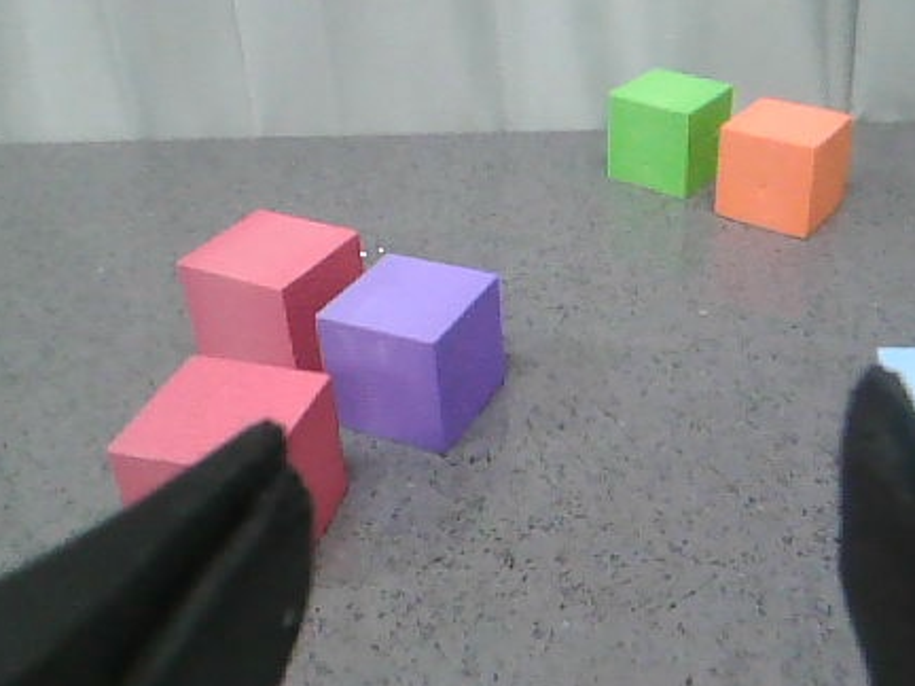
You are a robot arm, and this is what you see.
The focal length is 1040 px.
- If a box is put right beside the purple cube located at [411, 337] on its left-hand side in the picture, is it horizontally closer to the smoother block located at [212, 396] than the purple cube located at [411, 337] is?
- yes
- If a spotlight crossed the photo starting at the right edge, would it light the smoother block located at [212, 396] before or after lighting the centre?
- after
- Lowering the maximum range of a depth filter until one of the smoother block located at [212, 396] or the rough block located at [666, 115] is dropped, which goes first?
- the rough block
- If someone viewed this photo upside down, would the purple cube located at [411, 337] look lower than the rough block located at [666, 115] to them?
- no
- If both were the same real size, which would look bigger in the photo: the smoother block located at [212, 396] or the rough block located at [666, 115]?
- the smoother block
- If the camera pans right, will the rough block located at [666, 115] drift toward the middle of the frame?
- yes
